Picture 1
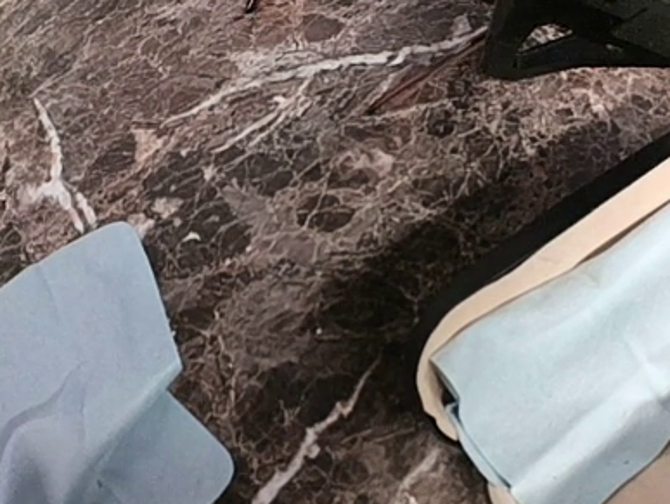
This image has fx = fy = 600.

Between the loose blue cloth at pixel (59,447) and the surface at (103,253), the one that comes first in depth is the loose blue cloth at pixel (59,447).
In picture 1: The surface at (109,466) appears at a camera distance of 18 centimeters.
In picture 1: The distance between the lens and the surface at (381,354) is 19 centimeters.
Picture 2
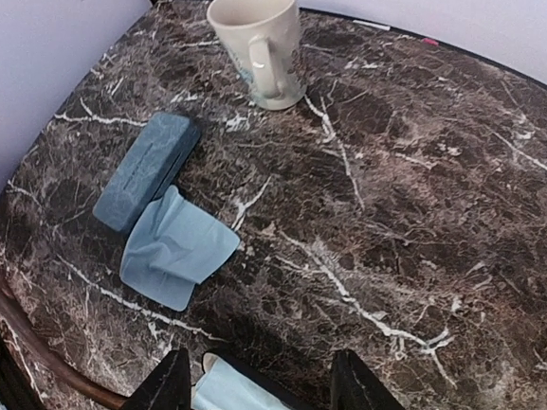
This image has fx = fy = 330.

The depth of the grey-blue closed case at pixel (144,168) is 36 centimeters.
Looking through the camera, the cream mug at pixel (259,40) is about 27 centimeters away.
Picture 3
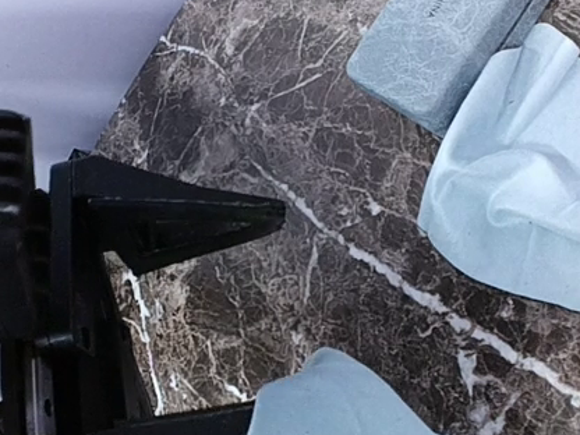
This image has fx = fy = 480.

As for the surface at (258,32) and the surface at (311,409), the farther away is the surface at (258,32).
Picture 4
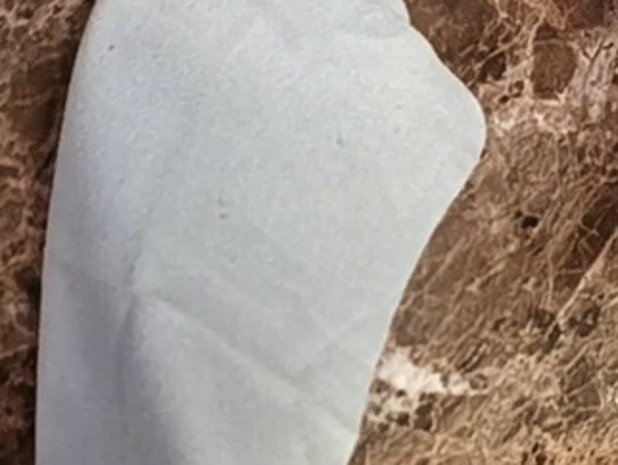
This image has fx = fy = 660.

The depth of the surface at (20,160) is 10 centimeters.
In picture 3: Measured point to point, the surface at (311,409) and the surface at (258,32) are 32 centimeters apart.
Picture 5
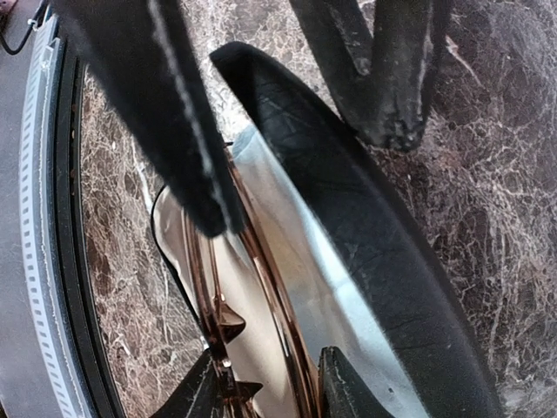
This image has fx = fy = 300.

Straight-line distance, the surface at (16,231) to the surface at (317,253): 31 centimeters.
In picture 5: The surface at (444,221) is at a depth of 10 centimeters.
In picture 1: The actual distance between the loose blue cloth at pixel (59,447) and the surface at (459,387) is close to 13 centimeters.
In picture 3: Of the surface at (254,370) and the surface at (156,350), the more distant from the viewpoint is the surface at (156,350).
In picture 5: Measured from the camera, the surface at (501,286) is 9 centimeters away.
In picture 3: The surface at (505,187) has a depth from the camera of 19 centimeters.
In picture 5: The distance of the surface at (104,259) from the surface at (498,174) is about 22 centimeters.
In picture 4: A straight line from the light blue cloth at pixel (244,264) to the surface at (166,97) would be 3 centimeters long.
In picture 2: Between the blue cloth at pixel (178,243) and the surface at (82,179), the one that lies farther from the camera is the surface at (82,179).
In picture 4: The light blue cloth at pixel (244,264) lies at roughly 11 centimeters from the camera.
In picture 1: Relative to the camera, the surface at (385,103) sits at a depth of 23 centimeters.
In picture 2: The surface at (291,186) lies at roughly 35 centimeters from the camera.
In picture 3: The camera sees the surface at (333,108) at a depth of 29 centimeters.
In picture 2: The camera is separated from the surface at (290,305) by 30 centimeters.
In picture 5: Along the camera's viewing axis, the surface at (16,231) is 23 centimeters out.
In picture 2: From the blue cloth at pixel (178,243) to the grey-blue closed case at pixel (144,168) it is 10 centimeters.
